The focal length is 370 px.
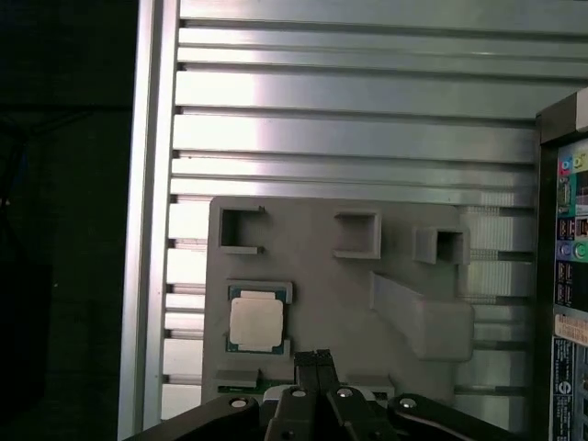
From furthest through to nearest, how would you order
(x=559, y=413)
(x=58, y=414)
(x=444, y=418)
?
(x=58, y=414), (x=559, y=413), (x=444, y=418)

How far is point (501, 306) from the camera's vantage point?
32.1cm

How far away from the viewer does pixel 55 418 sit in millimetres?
1144

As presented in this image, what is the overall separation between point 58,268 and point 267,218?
1124 mm

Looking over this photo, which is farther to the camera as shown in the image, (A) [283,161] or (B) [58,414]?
(B) [58,414]

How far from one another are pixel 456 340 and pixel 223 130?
0.818ft

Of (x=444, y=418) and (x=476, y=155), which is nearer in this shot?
(x=444, y=418)

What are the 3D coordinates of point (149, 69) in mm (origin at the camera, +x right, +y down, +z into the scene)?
(-129, -139, 326)

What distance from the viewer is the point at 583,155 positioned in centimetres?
27.9

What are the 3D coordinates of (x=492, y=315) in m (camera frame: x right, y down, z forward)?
(0.178, 0.081, 0.321)

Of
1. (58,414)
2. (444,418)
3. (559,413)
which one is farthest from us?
(58,414)

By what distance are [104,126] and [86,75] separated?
0.575 feet

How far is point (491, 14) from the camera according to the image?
0.326 metres

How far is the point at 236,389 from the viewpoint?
290mm

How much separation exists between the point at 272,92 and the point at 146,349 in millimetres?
256

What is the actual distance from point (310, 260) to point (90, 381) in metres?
1.158

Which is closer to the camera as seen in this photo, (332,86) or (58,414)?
(332,86)

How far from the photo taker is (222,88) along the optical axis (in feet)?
1.071

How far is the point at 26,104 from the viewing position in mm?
1133

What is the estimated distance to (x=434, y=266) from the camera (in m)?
0.316

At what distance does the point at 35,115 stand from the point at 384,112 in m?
1.220

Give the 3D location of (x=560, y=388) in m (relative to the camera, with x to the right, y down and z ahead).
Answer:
(0.224, 0.137, 0.301)

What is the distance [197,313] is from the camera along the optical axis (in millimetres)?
322
